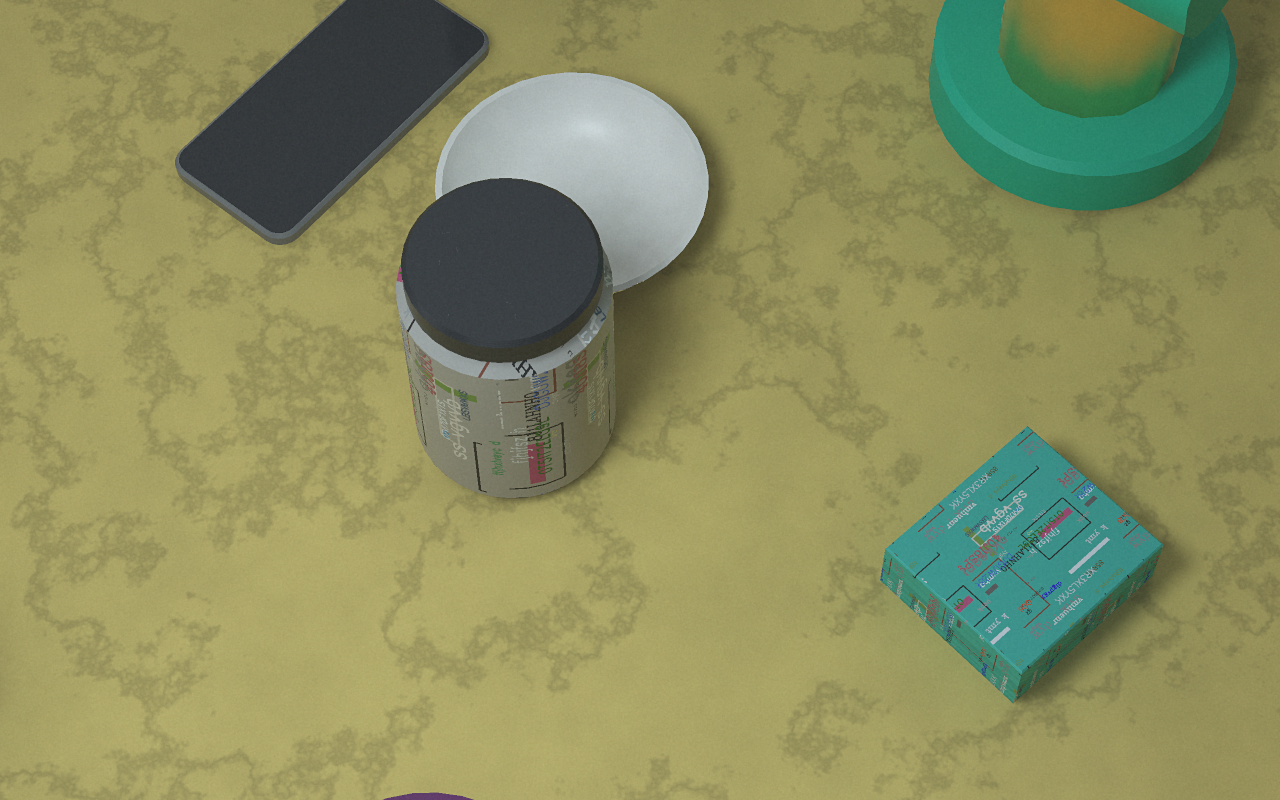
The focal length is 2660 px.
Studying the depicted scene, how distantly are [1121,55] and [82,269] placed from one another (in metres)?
0.465

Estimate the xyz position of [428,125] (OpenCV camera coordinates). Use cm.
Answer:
(-9.7, -12.6, 122.3)

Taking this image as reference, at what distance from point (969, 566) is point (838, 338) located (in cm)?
13.8

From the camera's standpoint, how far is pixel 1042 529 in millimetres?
1084

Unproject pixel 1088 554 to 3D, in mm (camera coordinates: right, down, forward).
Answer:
(182, 63, 1078)

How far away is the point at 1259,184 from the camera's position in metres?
1.205

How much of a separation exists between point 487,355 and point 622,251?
0.566 feet

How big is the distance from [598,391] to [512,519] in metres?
0.076

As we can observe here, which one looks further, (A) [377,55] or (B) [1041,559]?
(A) [377,55]

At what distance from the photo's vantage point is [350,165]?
1202 mm

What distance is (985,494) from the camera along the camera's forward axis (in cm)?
109.2

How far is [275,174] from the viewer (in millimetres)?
1200

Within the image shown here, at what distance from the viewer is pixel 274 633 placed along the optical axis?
1095 millimetres

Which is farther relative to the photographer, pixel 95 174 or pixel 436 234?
pixel 95 174

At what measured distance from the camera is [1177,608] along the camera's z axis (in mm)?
1100

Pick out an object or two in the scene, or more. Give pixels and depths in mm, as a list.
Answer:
- box (1020,563): 1076 mm
- jar (508,337): 1020 mm

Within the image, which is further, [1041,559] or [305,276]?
[305,276]

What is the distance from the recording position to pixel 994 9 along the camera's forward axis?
1211mm
